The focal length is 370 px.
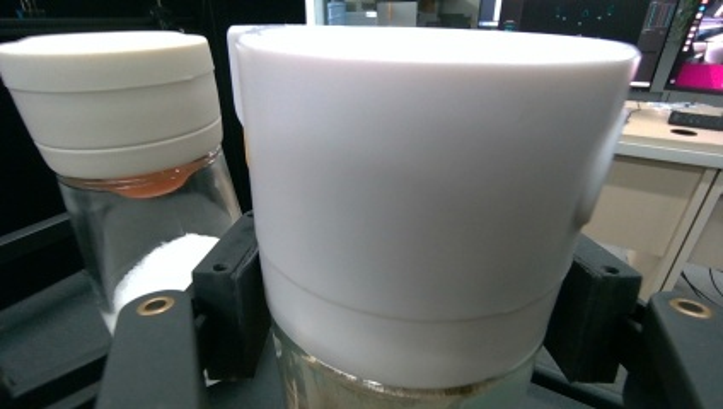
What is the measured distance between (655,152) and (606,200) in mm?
241

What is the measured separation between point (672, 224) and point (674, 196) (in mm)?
113

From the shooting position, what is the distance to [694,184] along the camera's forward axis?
1.291m

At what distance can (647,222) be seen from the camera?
1410 millimetres

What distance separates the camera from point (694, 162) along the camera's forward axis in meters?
1.239

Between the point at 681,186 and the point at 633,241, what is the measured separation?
266 mm

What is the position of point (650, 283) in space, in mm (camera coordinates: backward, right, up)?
(-1520, 1196, -328)

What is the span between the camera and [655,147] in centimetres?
127.1

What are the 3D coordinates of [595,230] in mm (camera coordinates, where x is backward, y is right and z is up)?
(-1513, 964, -109)

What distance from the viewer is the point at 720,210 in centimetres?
129.3

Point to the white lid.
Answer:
(427, 186)

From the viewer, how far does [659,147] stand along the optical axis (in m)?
1.267

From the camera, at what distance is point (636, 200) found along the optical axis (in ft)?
4.568

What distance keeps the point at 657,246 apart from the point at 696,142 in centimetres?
42.4

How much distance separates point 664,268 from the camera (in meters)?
1.463
